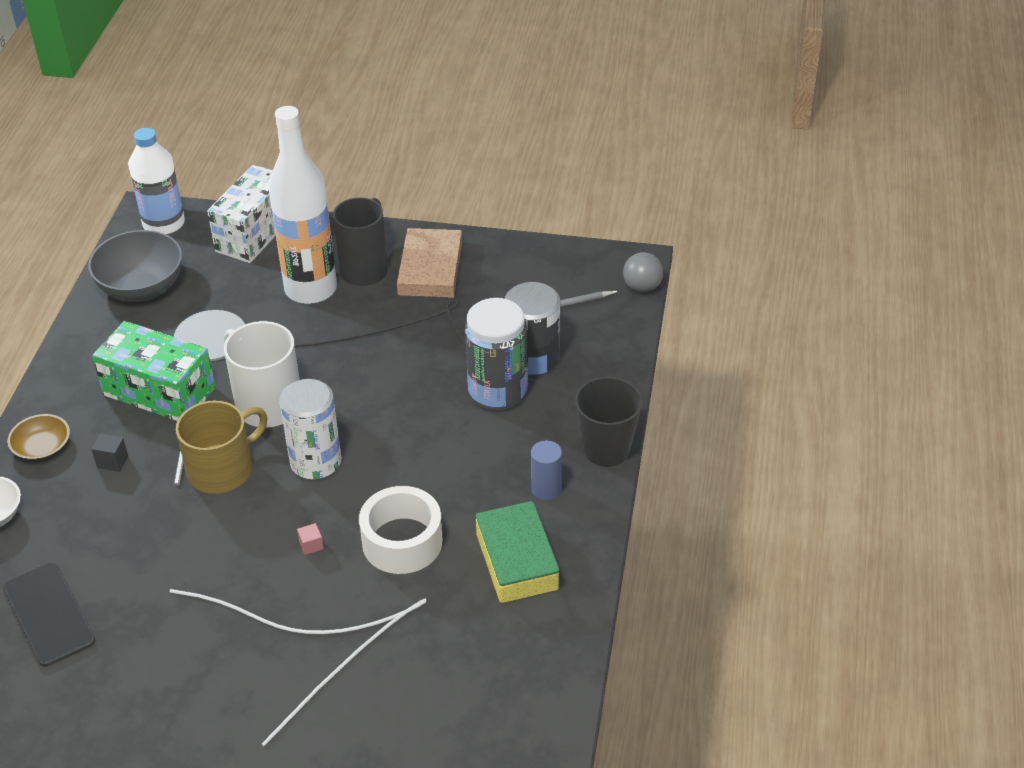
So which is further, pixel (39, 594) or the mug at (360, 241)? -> The mug at (360, 241).
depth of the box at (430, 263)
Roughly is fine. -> Roughly 2.3 meters.
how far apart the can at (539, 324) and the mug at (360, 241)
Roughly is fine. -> Roughly 0.3 meters.
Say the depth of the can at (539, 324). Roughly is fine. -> Roughly 2.1 meters.
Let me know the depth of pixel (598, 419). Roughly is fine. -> Roughly 2.0 meters.
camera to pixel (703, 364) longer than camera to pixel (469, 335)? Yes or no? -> Yes.
